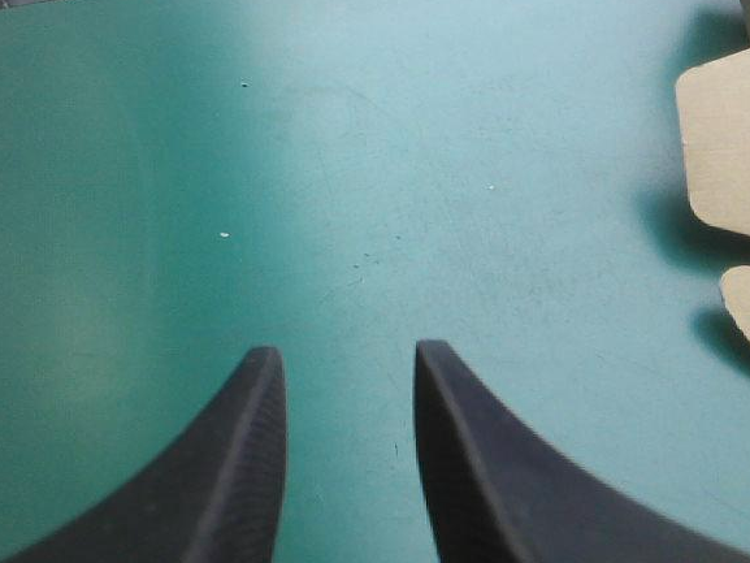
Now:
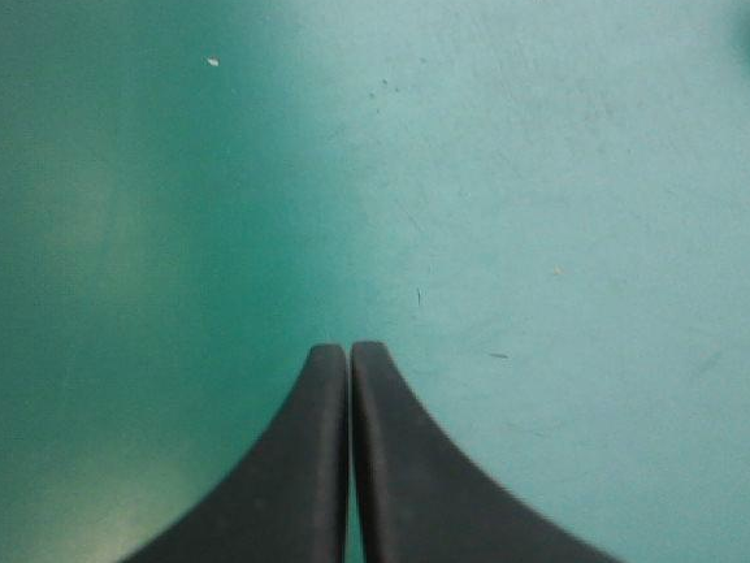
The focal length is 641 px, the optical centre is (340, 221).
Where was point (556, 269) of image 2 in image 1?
hidden
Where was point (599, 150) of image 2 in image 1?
[543, 319]
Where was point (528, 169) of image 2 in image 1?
[485, 334]
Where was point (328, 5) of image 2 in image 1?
[319, 188]
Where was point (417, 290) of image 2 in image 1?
[394, 442]
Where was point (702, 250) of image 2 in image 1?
[629, 409]
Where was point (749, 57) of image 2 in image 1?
[661, 243]
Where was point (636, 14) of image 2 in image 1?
[569, 204]
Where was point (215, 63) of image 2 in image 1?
[226, 235]
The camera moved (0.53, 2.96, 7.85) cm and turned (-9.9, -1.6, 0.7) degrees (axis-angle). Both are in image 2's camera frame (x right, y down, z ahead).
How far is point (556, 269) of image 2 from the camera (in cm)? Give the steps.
Same point in image 1: hidden, so can't triangulate
Estimated depth ≈ 34.4 cm
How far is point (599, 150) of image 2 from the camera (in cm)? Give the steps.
Same point in image 1: (543, 319)
Lens distortion: small
With the camera's turn undone = (543, 319) rotated by (9.9, 1.6, -0.7) degrees = (561, 205)
Shift in y = 205 − 150 = 55 px
Pixels from centre = 205 − 221 = -16 px
Depth = (focal length × move down − pixels from centre × move ahead) / shift = (641 × 2.96 − (-16) × 7.85) / 55 = (1897.36 − (-125.6)) / 55 = 2022.96 / 55 = 36.8 cm
